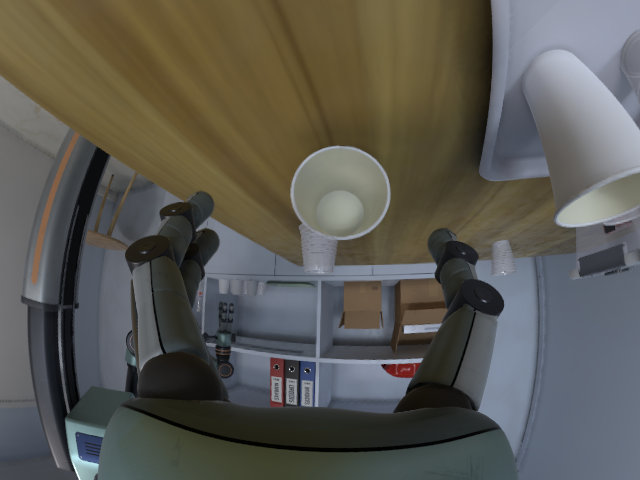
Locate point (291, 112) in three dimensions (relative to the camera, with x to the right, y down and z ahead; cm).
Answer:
(-2.0, -8.9, 15.3)

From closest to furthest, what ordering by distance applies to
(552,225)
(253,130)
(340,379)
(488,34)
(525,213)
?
(488,34)
(253,130)
(525,213)
(552,225)
(340,379)

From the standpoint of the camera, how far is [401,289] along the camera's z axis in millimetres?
1118

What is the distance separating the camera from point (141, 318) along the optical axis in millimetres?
47

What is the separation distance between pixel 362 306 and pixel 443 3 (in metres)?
1.19

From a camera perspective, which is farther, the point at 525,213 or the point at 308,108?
the point at 525,213

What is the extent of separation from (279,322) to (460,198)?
1.50 meters

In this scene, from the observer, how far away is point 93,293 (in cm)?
149.1

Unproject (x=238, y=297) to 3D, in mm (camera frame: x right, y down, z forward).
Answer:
(-598, 422, 1675)

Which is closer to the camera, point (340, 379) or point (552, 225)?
point (552, 225)

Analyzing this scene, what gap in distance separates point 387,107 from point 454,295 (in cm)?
12.7

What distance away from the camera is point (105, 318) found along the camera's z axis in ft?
4.85

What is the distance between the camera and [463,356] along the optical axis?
52 millimetres

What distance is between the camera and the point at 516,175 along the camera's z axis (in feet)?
0.57

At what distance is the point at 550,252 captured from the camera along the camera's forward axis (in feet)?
1.88

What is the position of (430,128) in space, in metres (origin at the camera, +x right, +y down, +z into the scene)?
(0.085, -0.085, 0.159)

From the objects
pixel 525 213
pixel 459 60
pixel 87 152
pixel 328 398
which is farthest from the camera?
pixel 328 398

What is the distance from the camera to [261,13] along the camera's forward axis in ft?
0.26

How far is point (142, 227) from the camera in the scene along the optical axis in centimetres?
159.1

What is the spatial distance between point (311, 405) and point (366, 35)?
1367 mm

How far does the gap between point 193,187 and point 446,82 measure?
277 mm

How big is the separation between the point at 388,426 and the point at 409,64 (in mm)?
156

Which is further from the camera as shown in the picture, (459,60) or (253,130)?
(253,130)
